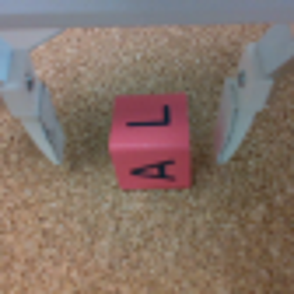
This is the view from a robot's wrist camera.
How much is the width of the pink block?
~4 cm
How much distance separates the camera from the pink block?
~17 cm
